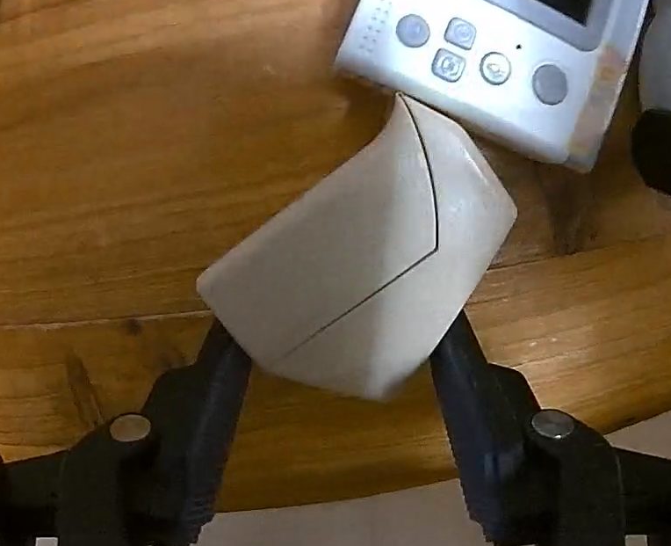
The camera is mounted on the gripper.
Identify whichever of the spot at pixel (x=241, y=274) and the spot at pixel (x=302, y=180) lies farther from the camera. the spot at pixel (x=302, y=180)
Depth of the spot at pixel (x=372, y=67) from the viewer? about 3.6 inches
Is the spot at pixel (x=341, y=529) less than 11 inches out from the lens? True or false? true
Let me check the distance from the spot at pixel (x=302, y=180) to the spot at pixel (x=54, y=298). about 2.8 inches
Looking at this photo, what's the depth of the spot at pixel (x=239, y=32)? about 4.4 inches
